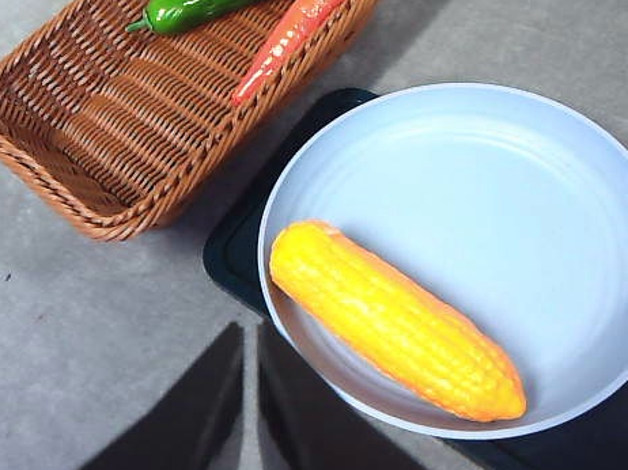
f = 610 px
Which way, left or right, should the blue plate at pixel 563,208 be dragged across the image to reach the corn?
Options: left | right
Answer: left
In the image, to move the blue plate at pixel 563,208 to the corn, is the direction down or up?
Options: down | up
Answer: down
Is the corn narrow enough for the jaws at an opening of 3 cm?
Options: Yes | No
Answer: No
